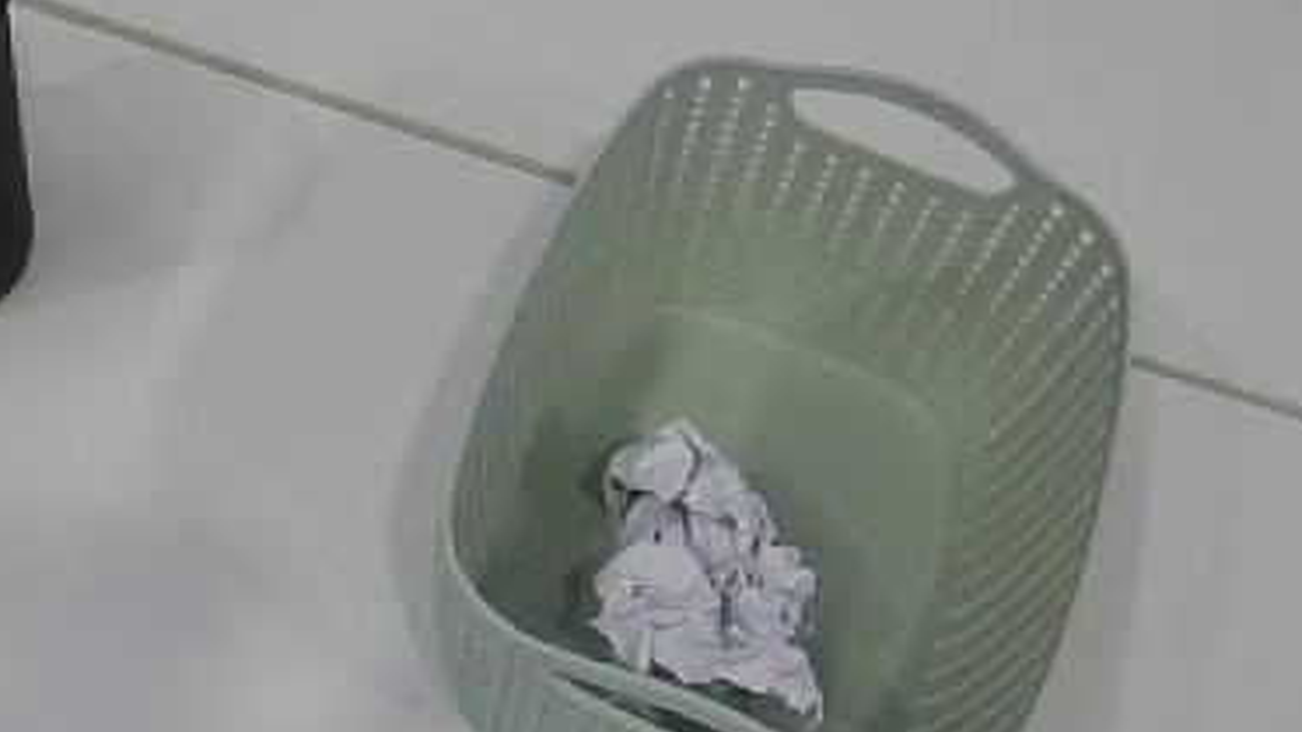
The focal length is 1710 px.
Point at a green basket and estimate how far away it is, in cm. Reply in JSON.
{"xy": [897, 341], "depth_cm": 54.6}
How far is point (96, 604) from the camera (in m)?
0.467
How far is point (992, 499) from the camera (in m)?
0.510
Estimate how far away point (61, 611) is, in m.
0.464
